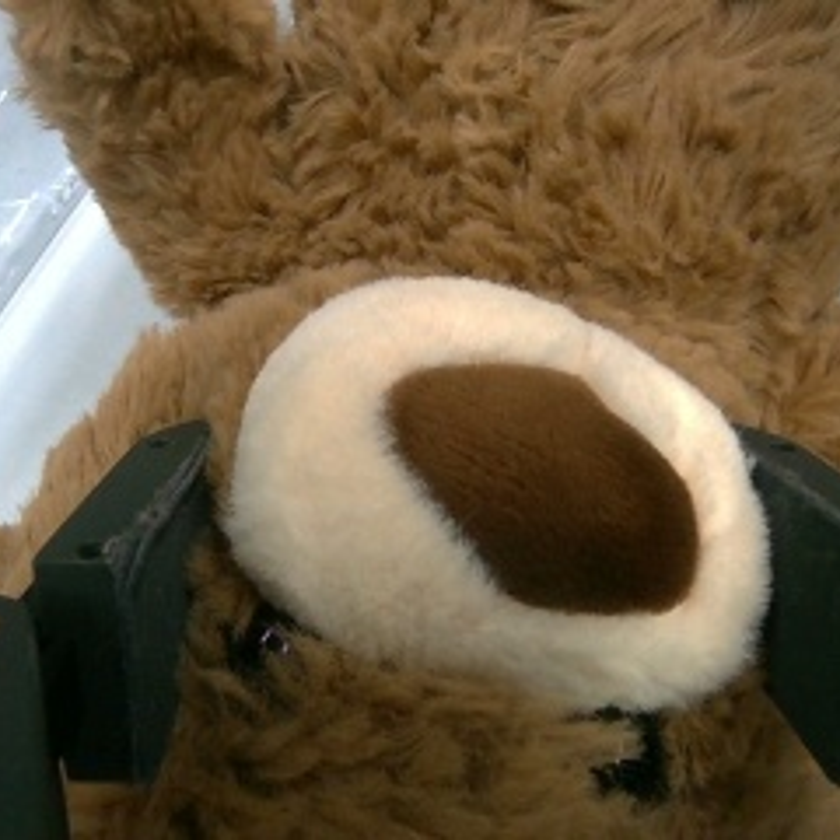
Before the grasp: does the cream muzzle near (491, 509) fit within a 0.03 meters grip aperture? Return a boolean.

False

